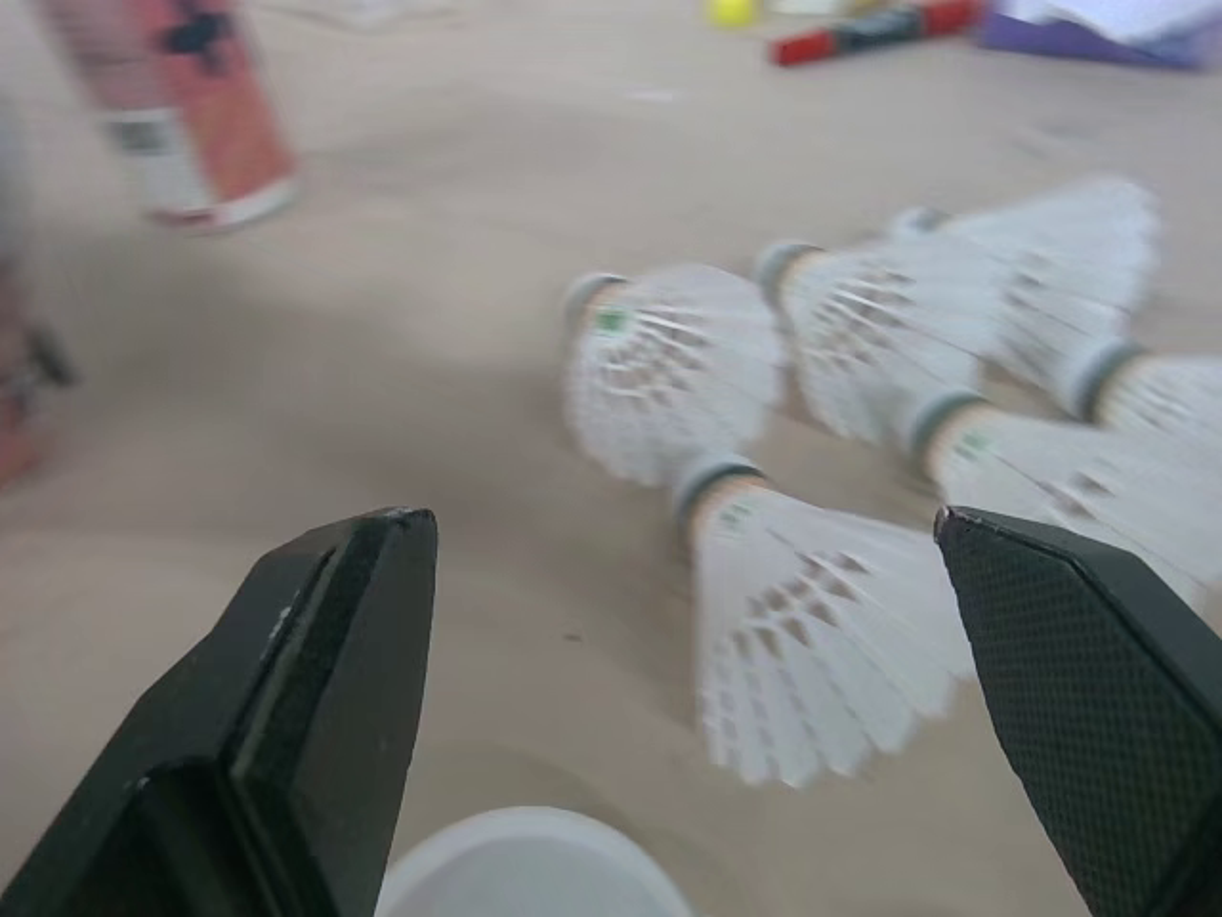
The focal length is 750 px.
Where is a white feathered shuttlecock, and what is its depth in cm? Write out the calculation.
Pixel: (892, 316)
Endpoints: (793, 345), (993, 335)
Apparent size = √((993 − 793)² + (345 − 335)²) = 200 px
Real size ≈ 6.1 cm
Distance from the camera = focal length × real size / apparent size = 750 × 6.1 / 200 = 22.9 cm
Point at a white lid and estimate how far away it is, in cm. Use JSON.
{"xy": [583, 854], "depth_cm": 14.6}
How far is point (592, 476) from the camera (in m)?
0.22
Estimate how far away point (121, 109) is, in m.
0.29
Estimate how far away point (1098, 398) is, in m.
0.21
